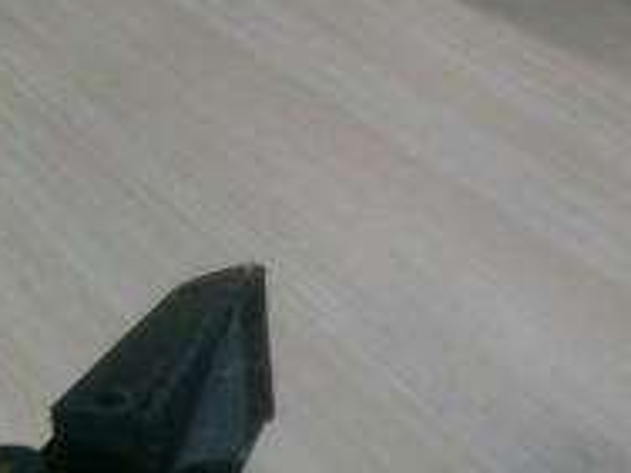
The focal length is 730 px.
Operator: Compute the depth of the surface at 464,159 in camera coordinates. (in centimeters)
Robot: Maybe 19.0 cm.
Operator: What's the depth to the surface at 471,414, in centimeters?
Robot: Estimated at 15.1 cm.
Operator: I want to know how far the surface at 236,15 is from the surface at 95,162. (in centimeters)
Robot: It's about 6.7 cm.
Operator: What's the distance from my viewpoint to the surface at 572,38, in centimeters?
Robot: 20.3 cm.
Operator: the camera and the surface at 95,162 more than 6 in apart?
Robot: Yes
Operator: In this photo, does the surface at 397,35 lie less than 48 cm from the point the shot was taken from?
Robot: Yes
